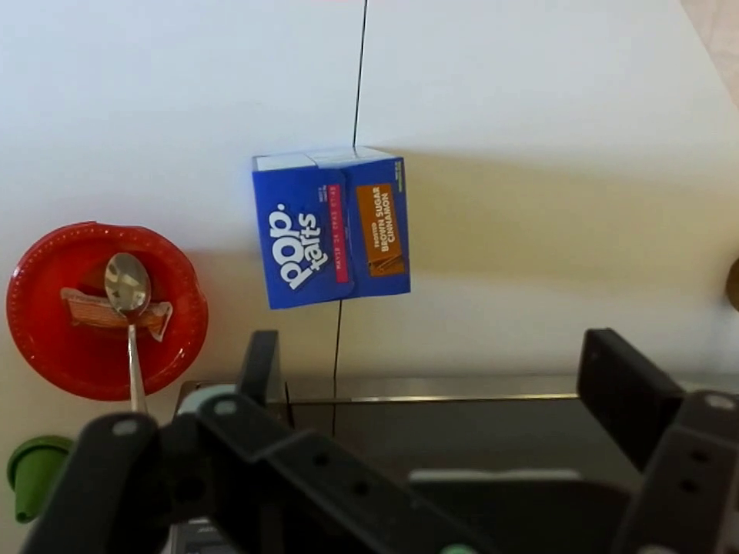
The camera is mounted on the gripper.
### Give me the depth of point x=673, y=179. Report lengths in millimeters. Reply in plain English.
From the look of it, point x=673, y=179 is 552 mm from the camera.

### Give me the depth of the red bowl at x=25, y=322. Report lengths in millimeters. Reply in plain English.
From the look of it, the red bowl at x=25, y=322 is 415 mm from the camera.

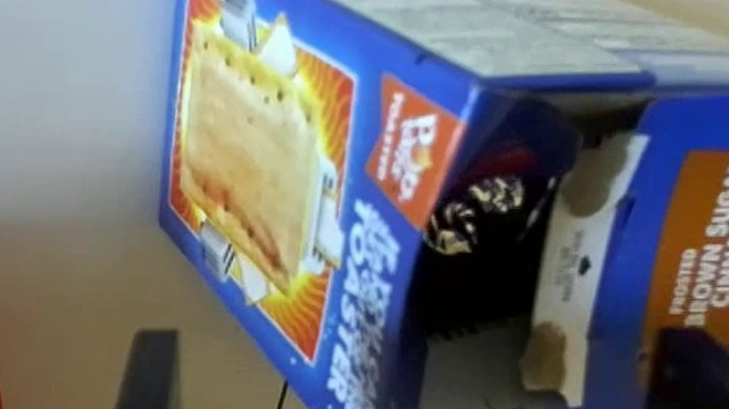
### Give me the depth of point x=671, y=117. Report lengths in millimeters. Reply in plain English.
From the look of it, point x=671, y=117 is 195 mm from the camera.

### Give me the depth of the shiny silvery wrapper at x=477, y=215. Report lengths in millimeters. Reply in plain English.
From the look of it, the shiny silvery wrapper at x=477, y=215 is 208 mm from the camera.

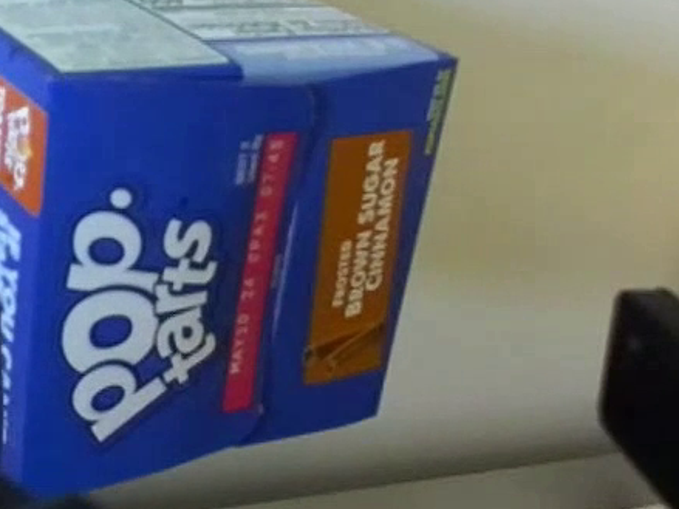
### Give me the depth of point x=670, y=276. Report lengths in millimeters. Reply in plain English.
From the look of it, point x=670, y=276 is 606 mm from the camera.

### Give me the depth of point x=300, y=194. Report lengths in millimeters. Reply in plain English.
From the look of it, point x=300, y=194 is 229 mm from the camera.

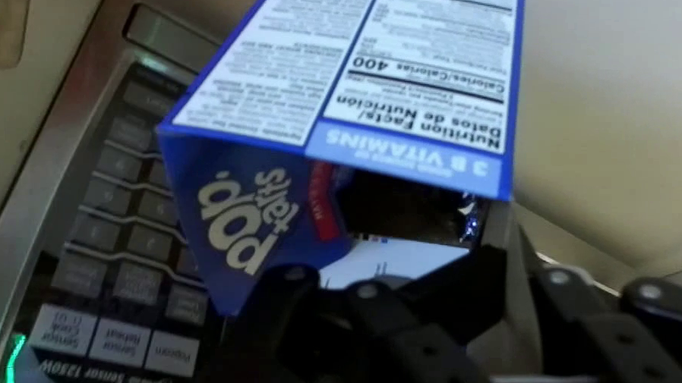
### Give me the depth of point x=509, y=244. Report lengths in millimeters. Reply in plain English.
From the look of it, point x=509, y=244 is 144 mm from the camera.

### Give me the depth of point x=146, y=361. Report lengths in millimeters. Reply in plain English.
From the look of it, point x=146, y=361 is 219 mm from the camera.

